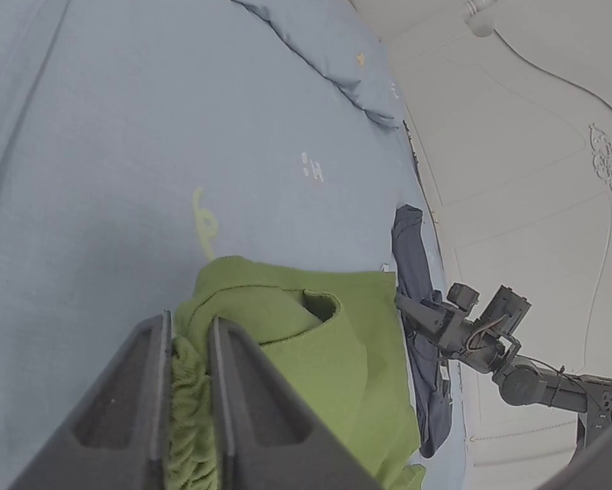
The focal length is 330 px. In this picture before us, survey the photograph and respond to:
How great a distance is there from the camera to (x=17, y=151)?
110 millimetres

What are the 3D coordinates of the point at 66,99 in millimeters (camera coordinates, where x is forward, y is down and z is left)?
(136, -75, 127)

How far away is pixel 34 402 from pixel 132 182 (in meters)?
0.12

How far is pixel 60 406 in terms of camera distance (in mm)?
117

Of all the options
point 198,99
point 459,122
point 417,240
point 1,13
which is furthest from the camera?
point 459,122

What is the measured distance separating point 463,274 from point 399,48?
2.814 ft

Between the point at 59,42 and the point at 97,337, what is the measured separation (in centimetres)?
17.1

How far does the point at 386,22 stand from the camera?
1.31 meters

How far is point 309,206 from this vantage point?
0.36m

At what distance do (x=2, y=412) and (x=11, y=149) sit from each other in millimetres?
118

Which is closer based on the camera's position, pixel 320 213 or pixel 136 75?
pixel 136 75

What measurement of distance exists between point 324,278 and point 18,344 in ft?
0.86

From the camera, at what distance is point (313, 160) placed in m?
0.40

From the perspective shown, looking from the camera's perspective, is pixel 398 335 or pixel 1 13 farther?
pixel 398 335

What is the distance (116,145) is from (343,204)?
1.063 feet

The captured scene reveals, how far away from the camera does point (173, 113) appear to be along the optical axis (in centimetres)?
21.1

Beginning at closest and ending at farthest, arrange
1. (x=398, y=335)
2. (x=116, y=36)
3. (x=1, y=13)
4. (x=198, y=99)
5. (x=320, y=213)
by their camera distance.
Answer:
(x=1, y=13), (x=116, y=36), (x=198, y=99), (x=320, y=213), (x=398, y=335)

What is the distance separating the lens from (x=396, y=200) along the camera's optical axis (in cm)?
70.8

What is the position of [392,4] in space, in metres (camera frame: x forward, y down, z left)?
(1.304, -1.034, -0.471)

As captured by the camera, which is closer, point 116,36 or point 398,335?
point 116,36

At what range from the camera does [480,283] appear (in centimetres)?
97.7

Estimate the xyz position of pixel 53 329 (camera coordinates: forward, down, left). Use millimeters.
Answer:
(120, 44, 104)

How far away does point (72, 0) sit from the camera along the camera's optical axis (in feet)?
0.46
